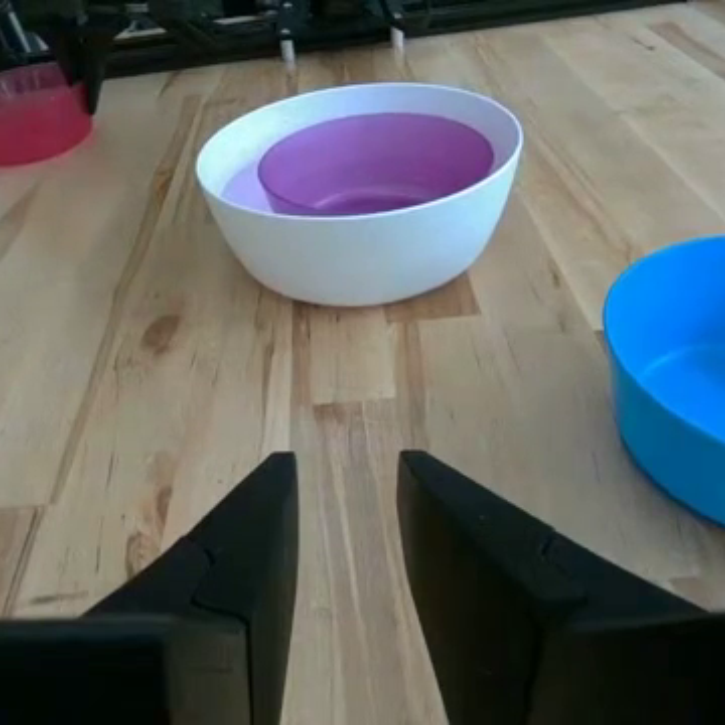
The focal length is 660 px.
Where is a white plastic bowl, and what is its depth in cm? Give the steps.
Position in the image: (359, 260)
Endpoints: (212, 211), (512, 178)
Size in the image = sqrt((512 - 212)^2 + (211 - 178)^2) = 302 px
Actual size ≈ 13.7 cm
Distance = focal length * actual size / size in the image = 660 * 13.7 / 302 = 29.9 cm
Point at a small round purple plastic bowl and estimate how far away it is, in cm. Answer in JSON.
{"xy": [377, 162], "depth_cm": 39.4}
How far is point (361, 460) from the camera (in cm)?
25.2
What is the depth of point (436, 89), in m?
0.363
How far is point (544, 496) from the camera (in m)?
0.228
